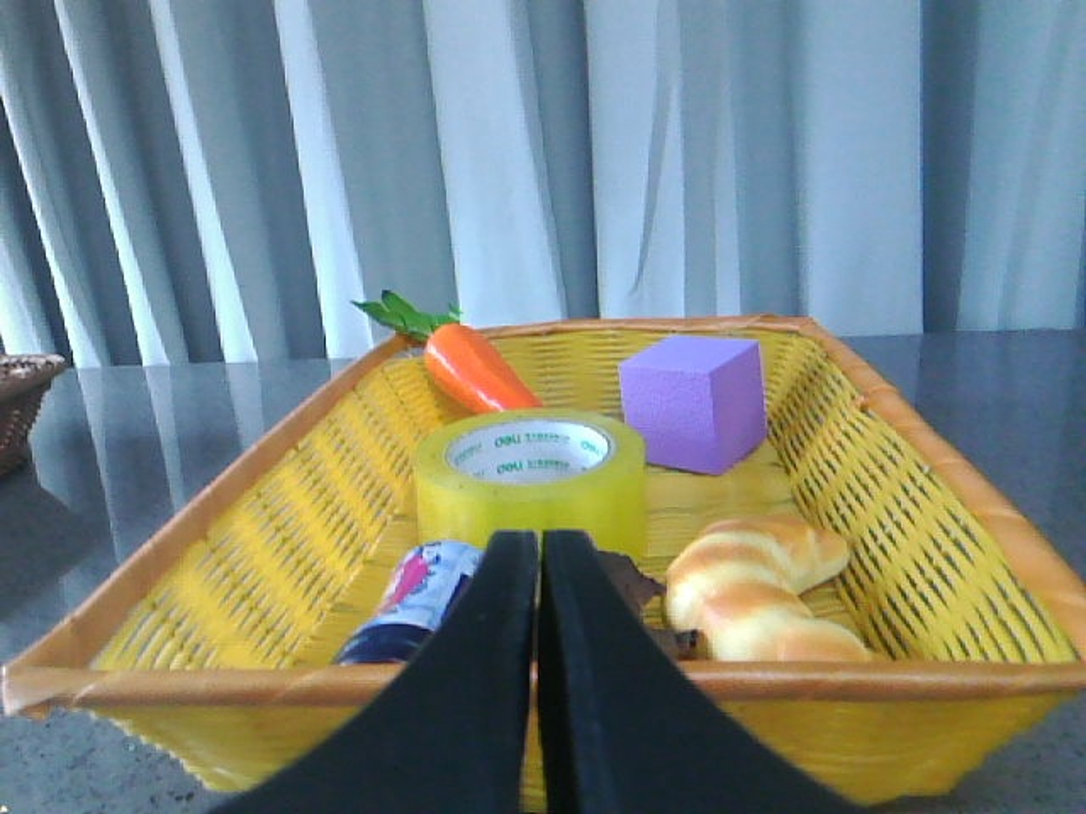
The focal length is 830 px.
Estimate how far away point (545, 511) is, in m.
0.346
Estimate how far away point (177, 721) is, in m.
0.233
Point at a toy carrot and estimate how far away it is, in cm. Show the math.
Pixel: (465, 365)
Opposite edges: (429, 371), (471, 328)
Size in pixels = sqrt((471 - 429)^2 + (371 - 328)^2) = 60 px
Real size ≈ 4.0 cm
Depth = focal length * real size / size in pixels = 830 * 4.0 / 60 = 55.3 cm
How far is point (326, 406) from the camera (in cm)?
42.0
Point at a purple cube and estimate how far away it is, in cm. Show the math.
Pixel: (691, 389)
Opposite edges: (623, 404), (764, 404)
Size in pixels = 764 - 623 = 141 px
Real size ≈ 8.2 cm
Depth = focal length * real size / size in pixels = 830 * 8.2 / 141 = 48.3 cm
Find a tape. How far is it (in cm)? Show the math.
Pixel: (579, 487)
Opposite edges: (414, 469), (645, 487)
Size in pixels = sqrt((645 - 414)^2 + (487 - 469)^2) = 232 px
Real size ≈ 10.6 cm
Depth = focal length * real size / size in pixels = 830 * 10.6 / 232 = 37.9 cm
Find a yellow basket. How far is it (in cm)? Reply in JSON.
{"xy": [201, 648], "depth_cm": 30.0}
